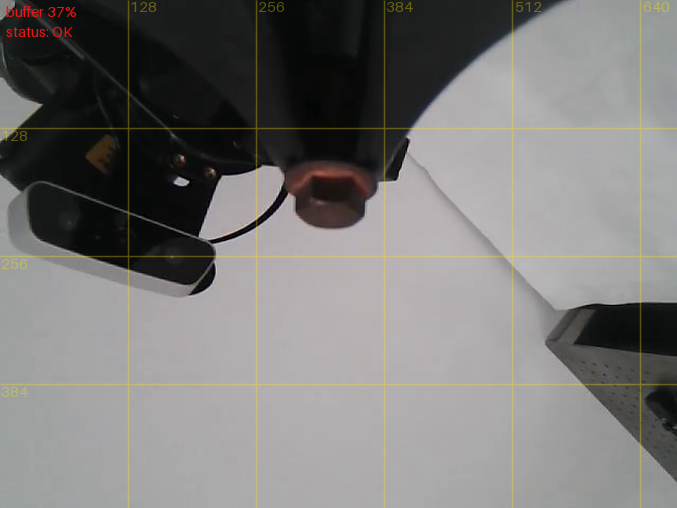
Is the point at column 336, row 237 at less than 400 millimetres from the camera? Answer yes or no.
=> no
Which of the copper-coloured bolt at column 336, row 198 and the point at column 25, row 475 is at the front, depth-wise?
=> the copper-coloured bolt at column 336, row 198
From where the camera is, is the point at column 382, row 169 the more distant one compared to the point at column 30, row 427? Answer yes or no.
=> no
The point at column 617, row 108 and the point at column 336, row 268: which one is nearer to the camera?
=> the point at column 617, row 108
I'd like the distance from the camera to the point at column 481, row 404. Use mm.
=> about 799 millimetres
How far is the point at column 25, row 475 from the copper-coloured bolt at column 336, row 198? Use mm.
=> about 670 millimetres
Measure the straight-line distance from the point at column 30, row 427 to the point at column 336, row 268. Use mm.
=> about 423 millimetres
